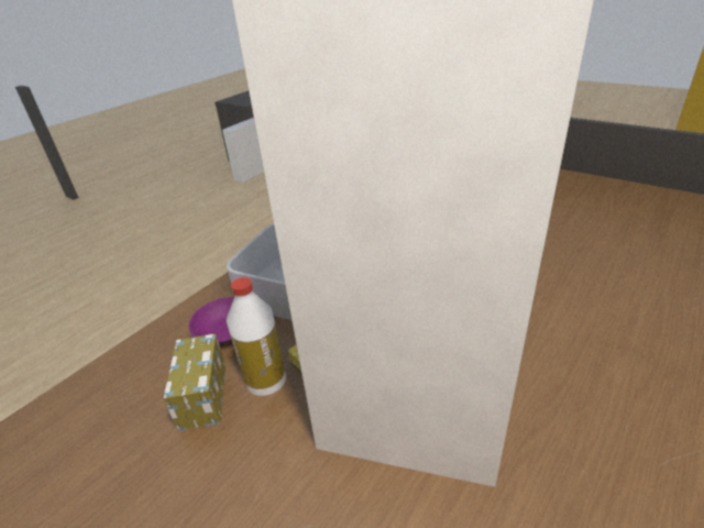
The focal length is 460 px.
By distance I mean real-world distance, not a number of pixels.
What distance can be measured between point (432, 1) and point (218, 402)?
2.077 ft

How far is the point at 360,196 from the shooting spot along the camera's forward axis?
0.416 meters

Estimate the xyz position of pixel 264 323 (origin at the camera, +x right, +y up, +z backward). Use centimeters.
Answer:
(-13.1, -9.0, -69.1)

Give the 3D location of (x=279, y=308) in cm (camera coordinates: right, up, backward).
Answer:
(-14.2, -8.8, -90.8)

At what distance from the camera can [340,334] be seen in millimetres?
525

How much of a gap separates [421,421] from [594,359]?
0.385 m

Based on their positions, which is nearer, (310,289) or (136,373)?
(310,289)

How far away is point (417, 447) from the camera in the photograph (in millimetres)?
607

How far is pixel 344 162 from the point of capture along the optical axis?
1.314ft

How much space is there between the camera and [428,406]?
0.555m

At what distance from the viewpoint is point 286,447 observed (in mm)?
681

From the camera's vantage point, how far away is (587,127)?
4.267 ft

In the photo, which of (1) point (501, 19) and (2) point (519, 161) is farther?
(2) point (519, 161)

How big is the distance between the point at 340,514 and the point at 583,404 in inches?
15.84

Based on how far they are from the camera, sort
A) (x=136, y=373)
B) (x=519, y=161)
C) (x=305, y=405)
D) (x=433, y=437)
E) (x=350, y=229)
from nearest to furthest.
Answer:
1. (x=519, y=161)
2. (x=350, y=229)
3. (x=433, y=437)
4. (x=305, y=405)
5. (x=136, y=373)

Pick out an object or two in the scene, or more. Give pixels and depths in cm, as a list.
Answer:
- box [196,383]: 69.1 cm
- bottle [255,340]: 69.4 cm

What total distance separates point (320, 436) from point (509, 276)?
379 mm

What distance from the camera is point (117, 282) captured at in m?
2.144
